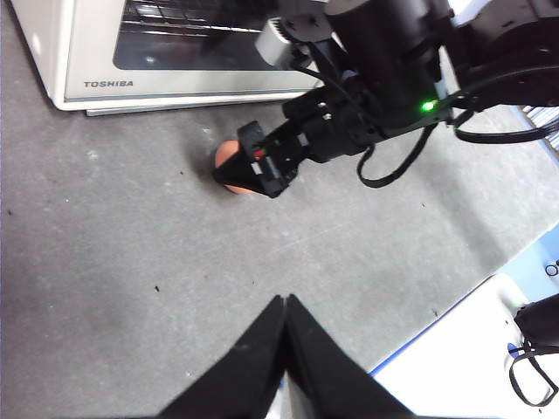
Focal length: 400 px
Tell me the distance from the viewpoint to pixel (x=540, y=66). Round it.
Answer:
23 centimeters.
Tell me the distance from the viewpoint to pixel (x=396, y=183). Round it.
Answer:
57 centimeters.
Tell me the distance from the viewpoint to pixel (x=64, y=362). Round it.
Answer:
27 centimeters.
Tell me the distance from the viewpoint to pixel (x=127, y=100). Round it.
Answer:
37 centimeters.
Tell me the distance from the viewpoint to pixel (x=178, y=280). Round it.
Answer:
34 centimeters.
